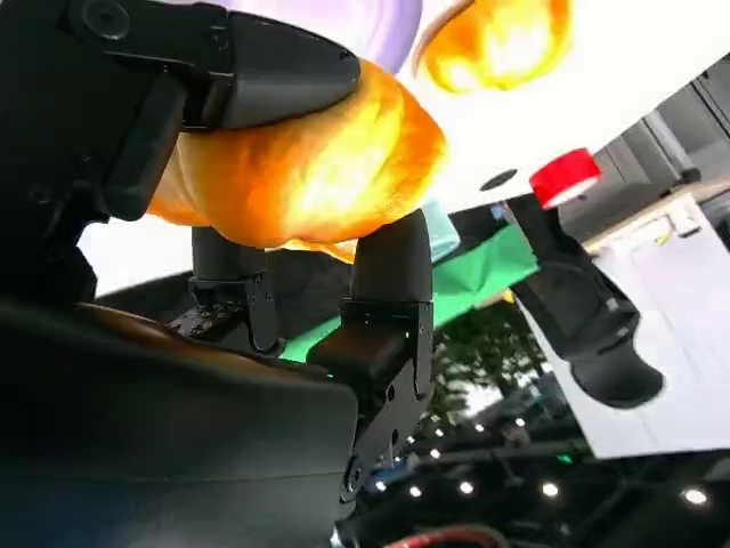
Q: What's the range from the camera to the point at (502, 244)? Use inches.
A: approximately 42.6 inches
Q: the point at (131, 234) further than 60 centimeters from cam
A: no
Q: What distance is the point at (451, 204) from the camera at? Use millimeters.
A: approximately 646 millimeters
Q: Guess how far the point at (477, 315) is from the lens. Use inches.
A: approximately 172.3 inches
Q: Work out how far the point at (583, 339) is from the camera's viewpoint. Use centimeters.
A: approximately 132.6 centimeters
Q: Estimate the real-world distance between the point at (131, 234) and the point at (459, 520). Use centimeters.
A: approximately 505.2 centimeters
